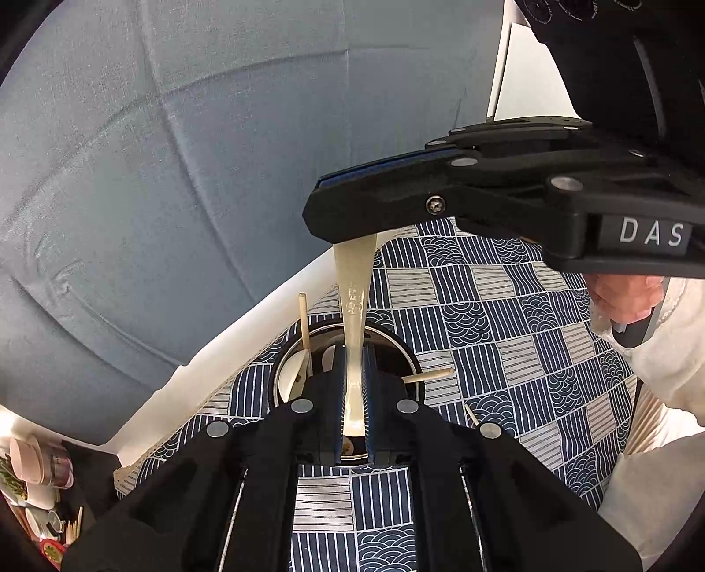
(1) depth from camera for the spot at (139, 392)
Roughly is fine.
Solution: Its depth is about 27 cm.
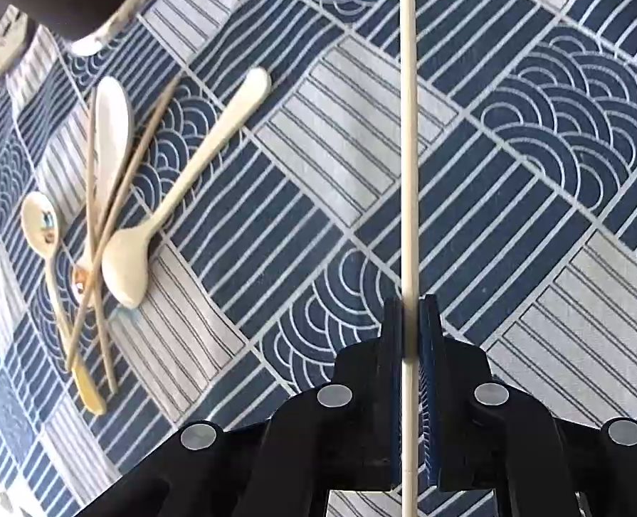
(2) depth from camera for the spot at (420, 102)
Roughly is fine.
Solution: Its depth is about 18 cm.
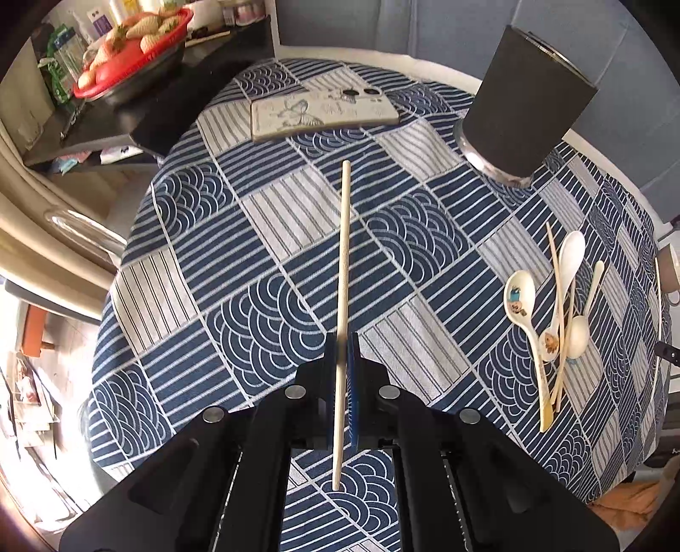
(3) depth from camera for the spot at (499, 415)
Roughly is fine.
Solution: Its depth is about 17 cm.
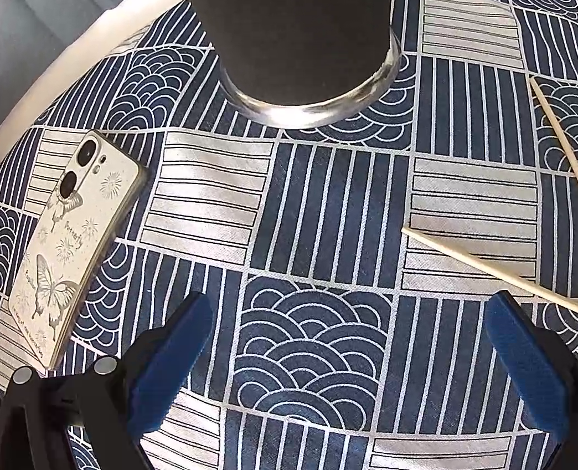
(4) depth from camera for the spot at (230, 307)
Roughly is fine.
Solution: Its depth is about 17 cm.
